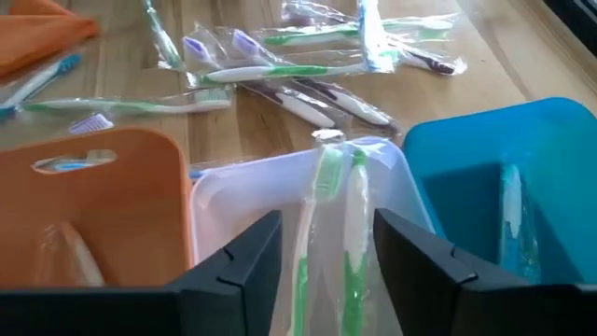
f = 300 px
> sideways + vertical offset from gripper axis to the green-bristled toothbrush located at (x=359, y=219)
0.8 in right and 1.3 in down, then it's aligned.
> Compute the lateral displacement of the blue-bristled toothbrush located at (x=59, y=69) from the center of the fingertips.
10.0 in left, more or less.
> In the wrist-mounted camera's picture, how far above or below the tool's aim does the blue-bristled toothbrush located at (x=59, y=69) appear?
That's 1.7 in up, gripper frame.
> Give the along-axis distance from the fingertip plane to the blue-bristled toothbrush located at (x=59, y=69).
8.5 in in the pointing direction.
